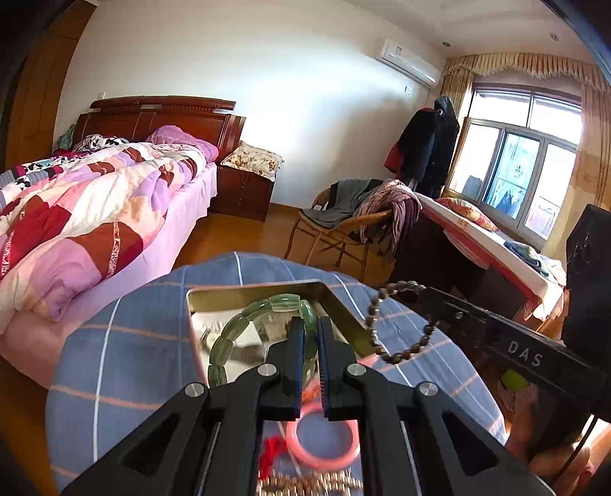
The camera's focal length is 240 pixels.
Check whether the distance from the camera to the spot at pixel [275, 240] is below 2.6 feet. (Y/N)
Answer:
N.
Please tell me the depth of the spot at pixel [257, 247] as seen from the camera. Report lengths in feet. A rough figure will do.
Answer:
The range from the camera to the spot at pixel [257, 247] is 6 feet.
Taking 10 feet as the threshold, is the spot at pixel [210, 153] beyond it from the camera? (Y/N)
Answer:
N.
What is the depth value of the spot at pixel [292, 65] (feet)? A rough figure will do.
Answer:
Along the camera's viewing axis, the spot at pixel [292, 65] is 6 feet out.
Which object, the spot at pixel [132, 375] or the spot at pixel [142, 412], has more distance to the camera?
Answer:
From the camera's viewpoint, the farther of the spot at pixel [132, 375] and the spot at pixel [142, 412] is the spot at pixel [132, 375].
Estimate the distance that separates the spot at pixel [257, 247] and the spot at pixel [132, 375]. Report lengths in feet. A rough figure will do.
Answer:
A string stretched from the spot at pixel [257, 247] to the spot at pixel [132, 375] would measure 5 feet.
